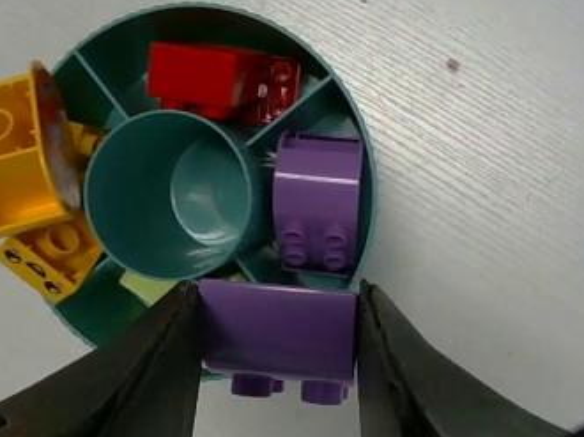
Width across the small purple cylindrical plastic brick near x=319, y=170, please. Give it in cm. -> ~3.2 centimetres
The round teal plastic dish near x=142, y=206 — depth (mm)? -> ~294 millimetres
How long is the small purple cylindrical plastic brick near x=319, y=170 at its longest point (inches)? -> ~2.0 inches
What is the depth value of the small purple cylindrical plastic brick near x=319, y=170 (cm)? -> ~25.6 centimetres
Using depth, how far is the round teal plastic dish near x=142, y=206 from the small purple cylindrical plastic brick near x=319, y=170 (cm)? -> ~8.4 centimetres
